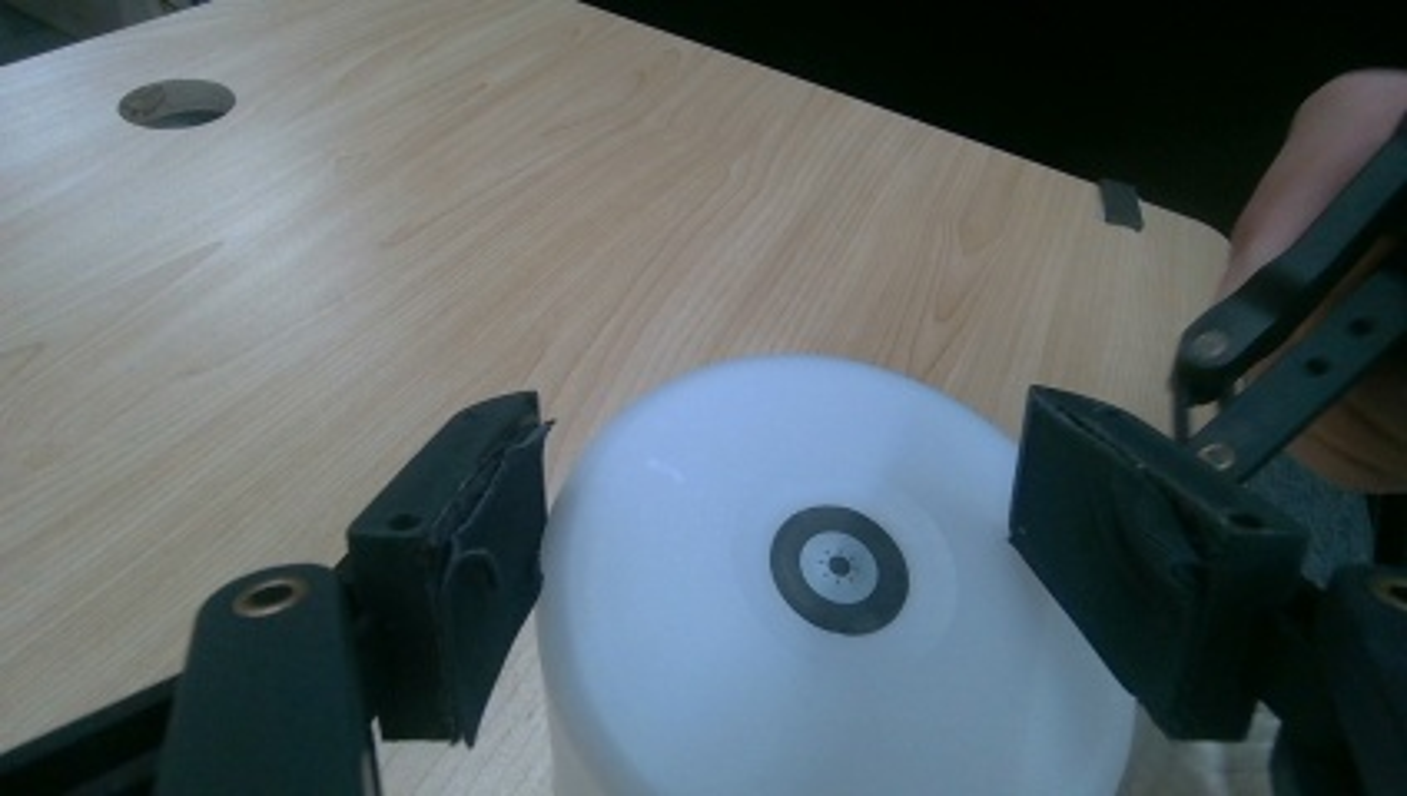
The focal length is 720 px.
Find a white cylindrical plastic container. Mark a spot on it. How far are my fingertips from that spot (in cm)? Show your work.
Where the fingertips would meet: at (769, 439), depth ≈ 11.2 cm
White cylindrical plastic container: at (808, 638), depth ≈ 9.3 cm
Ahead = object depth − fingertip depth = 9.3 − 11.2 = -1.9 cm
Right of the fingertips ≈ 0.3 cm
Down from the fingertips ≈ 2.5 cm
Total distance = √(ahead² + right² + down²) = √((-1.9)² + 0.3² + 2.5²) = 3.2 cm
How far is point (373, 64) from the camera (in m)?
0.40
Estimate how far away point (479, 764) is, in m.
0.18
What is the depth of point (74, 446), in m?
0.22
